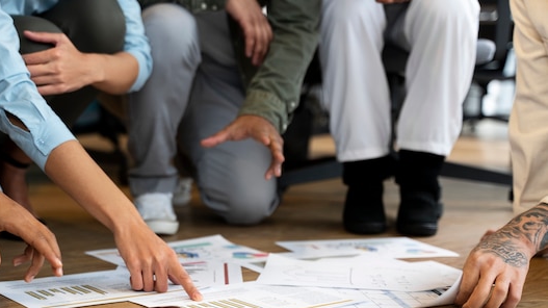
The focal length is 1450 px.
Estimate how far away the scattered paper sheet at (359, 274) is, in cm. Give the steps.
Edges: (264, 268), (459, 278)
Physical span ≈ 27.5 cm
Span in pixels = √((459 - 264)² + (278 - 268)²) = 195 px
Distance = focal length × physical span / span in pixels = 1450 × 27.5 / 195 = 204.5 cm
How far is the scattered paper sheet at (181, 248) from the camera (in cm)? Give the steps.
Edges: (87, 251), (266, 259)
Physical span ≈ 27.7 cm
Span in pixels = √((266 - 87)² + (259 - 251)²) = 179 px
Distance = focal length × physical span / span in pixels = 1450 × 27.7 / 179 = 224.4 cm
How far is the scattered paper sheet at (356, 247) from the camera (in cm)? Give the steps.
Edges: (282, 247), (442, 247)
Physical span ≈ 25.3 cm
Span in pixels = 442 - 282 = 160 px
Distance = focal length × physical span / span in pixels = 1450 × 25.3 / 160 = 229.3 cm
